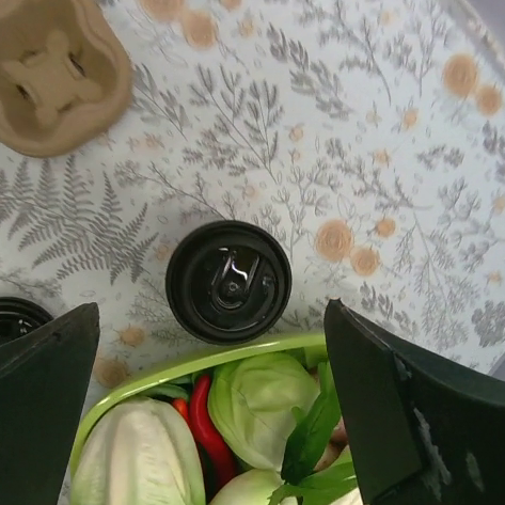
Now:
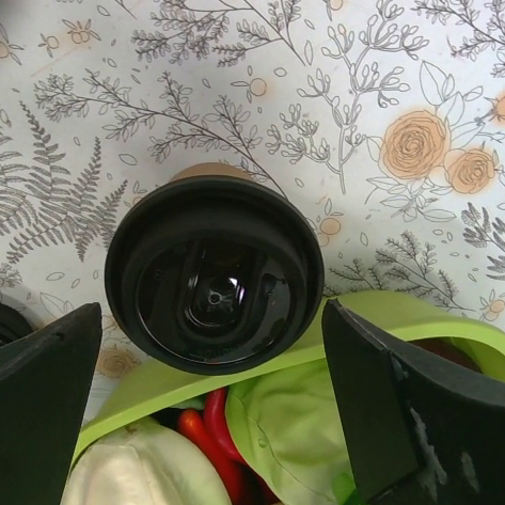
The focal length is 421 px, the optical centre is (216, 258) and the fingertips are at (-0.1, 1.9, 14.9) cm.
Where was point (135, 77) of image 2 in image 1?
[179, 171]
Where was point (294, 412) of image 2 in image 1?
[265, 379]
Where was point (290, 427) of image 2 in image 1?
[262, 389]
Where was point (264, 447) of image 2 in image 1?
[242, 405]
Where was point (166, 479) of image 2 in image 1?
[169, 431]
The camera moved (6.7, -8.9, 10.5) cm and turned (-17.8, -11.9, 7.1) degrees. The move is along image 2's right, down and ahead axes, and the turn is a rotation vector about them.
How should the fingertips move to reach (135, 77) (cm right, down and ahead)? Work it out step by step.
Same point in image 1: (179, 171)
Lens distortion: small
Corrected for the turn = (179, 171) rotated by (17.8, 11.9, -7.1) degrees = (247, 20)
Disparity in x = 247 − 135 = 112 px
Pixels from centre = 247 − 216 = 31 px
Depth = (focal length × move right − pixels from centre × move ahead) ÷ disparity = (421 × 6.7 − 31 × 10.5) ÷ 112 = (2820.7 − 325.5) ÷ 112 = 2495.2 ÷ 112 = 22.3 cm
Right of the camera = (x − centre x) × depth ÷ focal length = (135 − 216) × 22.3 ÷ 421 = -4.3 cm
Down from the camera = (y − centre y) × depth ÷ focal length = (77 − 258) × 22.3 ÷ 421 = -9.6 cm
Offset = (right, down, depth) − fingertips = (-4.3, -9.6, 22.3) − (-0.1, 1.9, 14.9) = (-4.2, -11.5, 7.4) cm
Between the fingers? no
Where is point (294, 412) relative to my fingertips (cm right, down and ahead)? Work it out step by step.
Same point in image 1: (265, 379)
Lens distortion: small
Corrected for the turn = (265, 379) rotated by (17.8, 11.9, -7.1) degrees = (361, 235)
Disparity in y = 235 − 412 = -177 px
Pixels from centre = 235 − 258 = -23 px
Depth = (focal length × move down − pixels from centre × move ahead) ÷ disparity = (421 × (-8.9) − (-23) × 10.5) ÷ (-177) = (-3746.9 − (-241.5)) ÷ (-177) = -3505.4 ÷ (-177) = 19.8 cm
Right of the camera = (x − centre x) × depth ÷ focal length = (294 − 216) × 19.8 ÷ 421 = 3.7 cm
Down from the camera = (y − centre y) × depth ÷ focal length = (412 − 258) × 19.8 ÷ 421 = 7.2 cm
Offset = (right, down, depth) − fingertips = (3.7, 7.2, 19.8) − (-0.1, 1.9, 14.9) = (3.8, 5.3, 4.9) cm
Between the fingers? no
